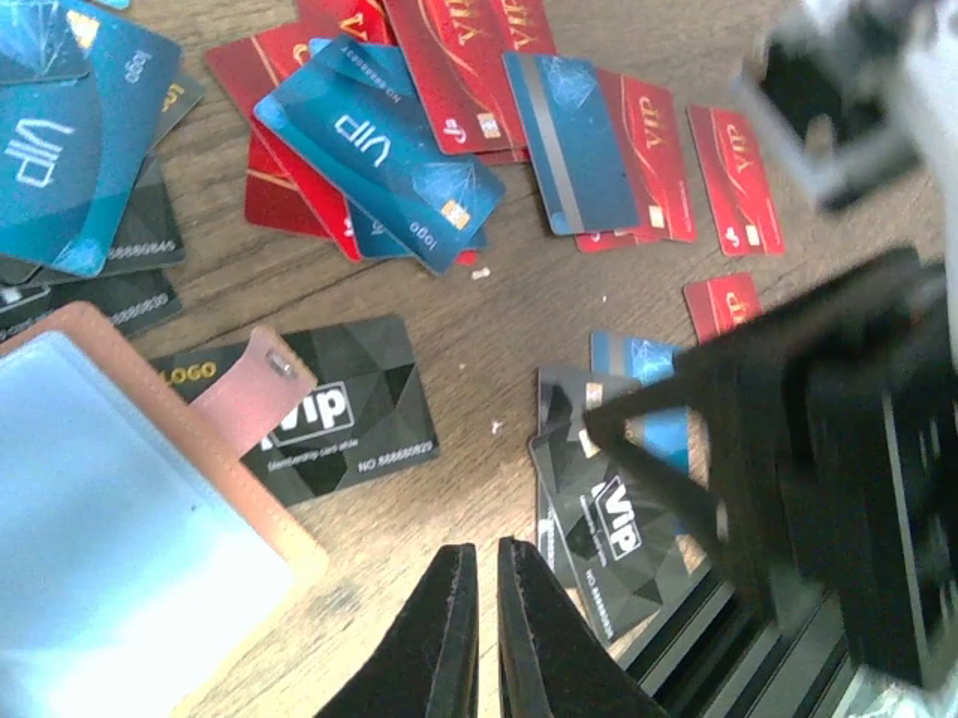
(1) How far does the red VIP card near x=740, y=195 lie from the point of view of this shot? Report lengths in cm.
Solution: Around 32.3 centimeters.
(2) How far away from the viewer does the blue card near x=345, y=112 sit? Report lengths in cm.
Solution: Around 21.4 centimeters.
(3) What distance is there between the blue card near x=345, y=112 and the black VIP card near x=364, y=427? Report lengths in cm.
Solution: Around 11.5 centimeters.
(4) what is distance of the black credit card near x=141, y=299 to the camera
Report lengths in cm.
Solution: Around 17.2 centimeters.
(5) Length of the blue card near x=345, y=112? Report lengths in cm.
Solution: Around 8.6 centimeters.
